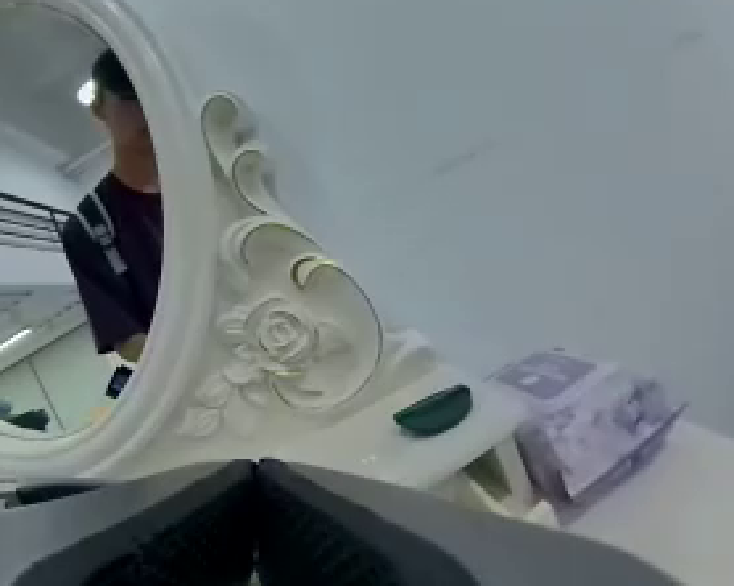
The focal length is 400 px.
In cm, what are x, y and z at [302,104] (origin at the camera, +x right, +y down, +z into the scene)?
(-5.9, -19.3, 37.8)

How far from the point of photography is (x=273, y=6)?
364 millimetres

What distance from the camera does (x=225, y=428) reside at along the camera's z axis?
35.5cm

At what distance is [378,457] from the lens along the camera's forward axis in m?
0.28

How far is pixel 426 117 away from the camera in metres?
0.41

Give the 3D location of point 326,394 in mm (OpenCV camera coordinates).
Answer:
(-35, 94, 366)

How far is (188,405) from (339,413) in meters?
0.14

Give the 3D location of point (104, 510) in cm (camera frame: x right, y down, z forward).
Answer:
(-5.1, 4.7, 6.5)

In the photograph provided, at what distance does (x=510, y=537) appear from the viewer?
0.08 meters

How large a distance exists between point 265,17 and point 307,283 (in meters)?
0.29

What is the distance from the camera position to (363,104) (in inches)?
15.58

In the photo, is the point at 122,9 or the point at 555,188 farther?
the point at 555,188

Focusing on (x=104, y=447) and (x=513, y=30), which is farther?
(x=513, y=30)

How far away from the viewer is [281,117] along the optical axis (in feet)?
1.22

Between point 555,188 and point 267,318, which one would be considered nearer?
point 267,318

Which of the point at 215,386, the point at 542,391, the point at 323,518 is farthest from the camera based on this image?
the point at 215,386

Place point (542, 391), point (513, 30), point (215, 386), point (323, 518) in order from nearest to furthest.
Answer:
point (323, 518) < point (542, 391) < point (215, 386) < point (513, 30)

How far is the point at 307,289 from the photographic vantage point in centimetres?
35.9

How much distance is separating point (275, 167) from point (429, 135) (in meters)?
0.17

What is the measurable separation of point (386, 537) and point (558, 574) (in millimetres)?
33

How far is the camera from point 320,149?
387 millimetres

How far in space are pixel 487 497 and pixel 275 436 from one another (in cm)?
20.3

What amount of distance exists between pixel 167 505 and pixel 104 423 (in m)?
0.34
